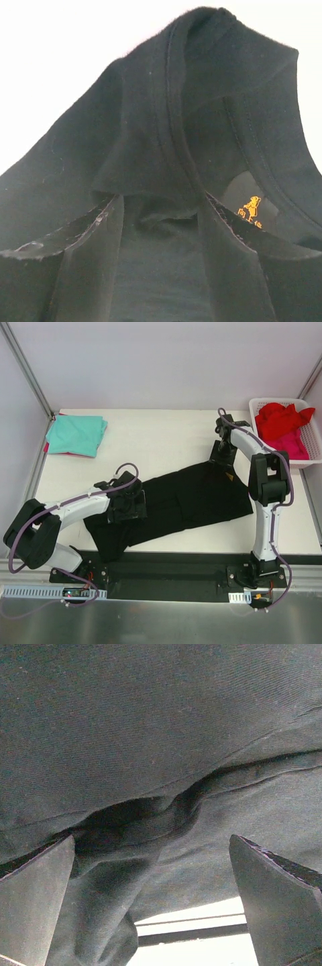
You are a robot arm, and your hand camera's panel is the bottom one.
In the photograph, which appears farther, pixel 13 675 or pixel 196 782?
pixel 196 782

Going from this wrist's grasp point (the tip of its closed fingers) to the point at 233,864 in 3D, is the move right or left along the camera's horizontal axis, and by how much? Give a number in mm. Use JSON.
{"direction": "right", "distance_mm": 45}

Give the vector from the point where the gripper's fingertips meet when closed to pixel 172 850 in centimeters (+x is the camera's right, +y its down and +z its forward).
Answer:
(1.3, 0.5, 0.7)

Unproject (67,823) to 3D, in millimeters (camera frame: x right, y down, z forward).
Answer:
(-44, 9, 123)

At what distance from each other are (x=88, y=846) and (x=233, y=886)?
0.378ft

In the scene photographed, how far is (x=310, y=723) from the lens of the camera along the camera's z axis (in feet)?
0.409

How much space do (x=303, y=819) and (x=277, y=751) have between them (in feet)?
0.203

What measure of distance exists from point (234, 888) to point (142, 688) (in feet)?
0.516

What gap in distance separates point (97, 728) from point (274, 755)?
89 mm

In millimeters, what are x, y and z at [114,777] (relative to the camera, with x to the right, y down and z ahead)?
(-21, -12, 116)

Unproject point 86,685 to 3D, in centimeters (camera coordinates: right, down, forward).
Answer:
(-2.7, -4.4, 9.7)

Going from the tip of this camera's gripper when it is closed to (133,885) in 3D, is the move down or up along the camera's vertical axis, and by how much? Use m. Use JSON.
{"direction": "down", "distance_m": 0.028}

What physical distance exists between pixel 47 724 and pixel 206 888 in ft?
0.498

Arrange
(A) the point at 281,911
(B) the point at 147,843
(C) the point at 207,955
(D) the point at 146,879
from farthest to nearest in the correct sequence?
(C) the point at 207,955 > (D) the point at 146,879 > (B) the point at 147,843 > (A) the point at 281,911

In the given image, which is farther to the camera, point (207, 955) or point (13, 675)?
point (207, 955)

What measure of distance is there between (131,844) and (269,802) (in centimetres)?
8.2

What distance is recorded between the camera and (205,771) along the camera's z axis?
123 mm

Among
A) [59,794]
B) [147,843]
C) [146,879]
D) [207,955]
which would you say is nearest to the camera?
[59,794]

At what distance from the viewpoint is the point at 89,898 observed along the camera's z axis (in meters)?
0.165

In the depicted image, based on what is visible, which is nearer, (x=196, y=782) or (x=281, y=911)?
(x=281, y=911)

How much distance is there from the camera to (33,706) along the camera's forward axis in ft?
0.320

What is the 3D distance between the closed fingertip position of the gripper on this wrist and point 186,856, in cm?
3.1

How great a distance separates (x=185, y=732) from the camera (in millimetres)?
110

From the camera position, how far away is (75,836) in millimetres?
140

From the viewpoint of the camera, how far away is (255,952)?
11.1 cm

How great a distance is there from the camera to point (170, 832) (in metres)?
0.143

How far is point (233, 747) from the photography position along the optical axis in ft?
0.391
